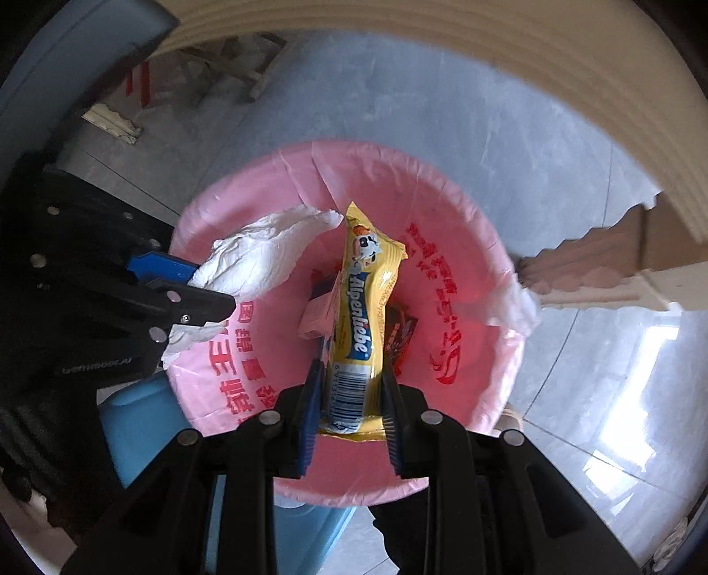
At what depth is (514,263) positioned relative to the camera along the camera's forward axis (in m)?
0.388

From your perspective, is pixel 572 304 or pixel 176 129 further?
pixel 176 129

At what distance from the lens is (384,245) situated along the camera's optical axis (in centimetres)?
11.9

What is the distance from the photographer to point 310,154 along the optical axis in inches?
6.51

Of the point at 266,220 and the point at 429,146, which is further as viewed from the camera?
the point at 429,146

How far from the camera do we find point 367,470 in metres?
0.173

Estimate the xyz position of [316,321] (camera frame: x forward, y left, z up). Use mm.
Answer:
(342, 43, -29)

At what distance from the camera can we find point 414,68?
0.429m

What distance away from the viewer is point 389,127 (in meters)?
0.433

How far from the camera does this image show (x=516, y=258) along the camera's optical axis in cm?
38.8

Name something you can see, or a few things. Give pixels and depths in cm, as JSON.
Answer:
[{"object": "yellow Alpenliebe candy wrapper", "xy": [361, 310], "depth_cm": 10.8}, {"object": "dark wrapper", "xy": [401, 330], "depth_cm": 36.0}, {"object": "tissue", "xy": [266, 252], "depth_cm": 14.5}]

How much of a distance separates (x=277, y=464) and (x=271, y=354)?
0.250 metres

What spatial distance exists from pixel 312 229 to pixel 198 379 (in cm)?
15.7

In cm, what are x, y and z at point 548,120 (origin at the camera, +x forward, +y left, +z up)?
(37.3, -42.6, 38.3)

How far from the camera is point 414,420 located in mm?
76

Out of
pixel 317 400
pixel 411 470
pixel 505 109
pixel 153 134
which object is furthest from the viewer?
pixel 153 134

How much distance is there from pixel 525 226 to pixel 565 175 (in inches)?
6.78

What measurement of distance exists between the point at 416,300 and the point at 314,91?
19.68 inches
